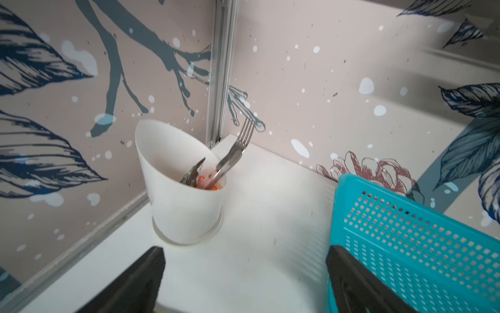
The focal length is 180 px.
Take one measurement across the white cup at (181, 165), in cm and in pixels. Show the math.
True span ≈ 18.0 cm
Edges: (172, 125), (199, 241)
Span in pixels = √((199 - 172)² + (241 - 125)²) = 119 px
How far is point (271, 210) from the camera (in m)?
0.375
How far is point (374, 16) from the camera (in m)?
0.337
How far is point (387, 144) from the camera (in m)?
0.418
